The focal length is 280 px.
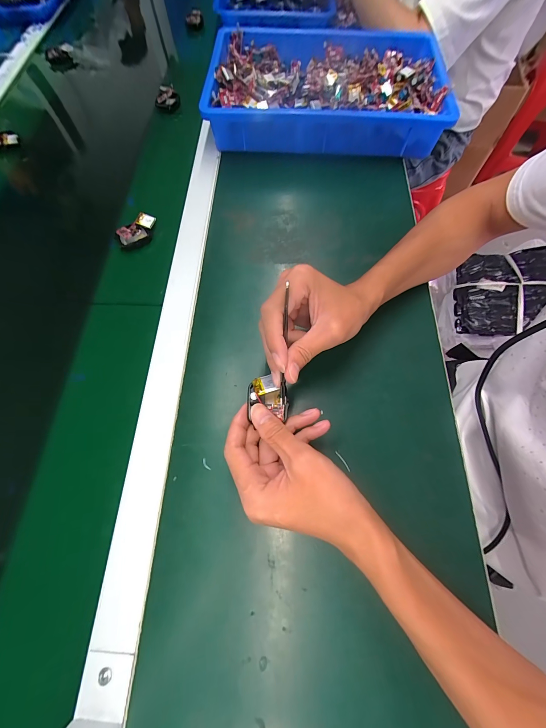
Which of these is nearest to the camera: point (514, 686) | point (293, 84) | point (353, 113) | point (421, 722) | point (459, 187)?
point (514, 686)

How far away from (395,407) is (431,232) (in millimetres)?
204

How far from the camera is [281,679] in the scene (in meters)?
0.225

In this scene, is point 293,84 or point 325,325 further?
point 293,84

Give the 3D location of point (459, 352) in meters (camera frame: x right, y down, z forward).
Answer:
(0.312, -0.019, 0.468)

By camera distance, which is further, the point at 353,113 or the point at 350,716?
the point at 353,113

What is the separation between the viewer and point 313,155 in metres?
0.444

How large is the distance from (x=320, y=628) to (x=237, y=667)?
0.073 metres

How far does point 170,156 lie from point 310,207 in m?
0.474

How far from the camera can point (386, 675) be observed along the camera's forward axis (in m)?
0.225

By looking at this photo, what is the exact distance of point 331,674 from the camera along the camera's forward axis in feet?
0.742

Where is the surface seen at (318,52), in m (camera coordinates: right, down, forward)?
(0.079, -0.542, 0.488)

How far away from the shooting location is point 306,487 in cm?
20.8

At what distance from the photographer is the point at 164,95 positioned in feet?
1.665

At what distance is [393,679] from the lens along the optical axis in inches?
8.82

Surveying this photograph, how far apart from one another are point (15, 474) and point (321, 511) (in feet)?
4.190

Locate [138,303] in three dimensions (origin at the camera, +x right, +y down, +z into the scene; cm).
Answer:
(-17.4, -7.8, 36.2)

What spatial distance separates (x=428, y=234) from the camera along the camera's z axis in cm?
32.0

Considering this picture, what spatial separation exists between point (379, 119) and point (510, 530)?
0.567m

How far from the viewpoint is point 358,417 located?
0.989 feet

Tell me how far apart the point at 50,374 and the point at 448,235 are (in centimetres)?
135.5

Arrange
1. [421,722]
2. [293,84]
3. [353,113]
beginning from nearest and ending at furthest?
[421,722] → [353,113] → [293,84]

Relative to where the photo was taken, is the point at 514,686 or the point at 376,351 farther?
the point at 376,351
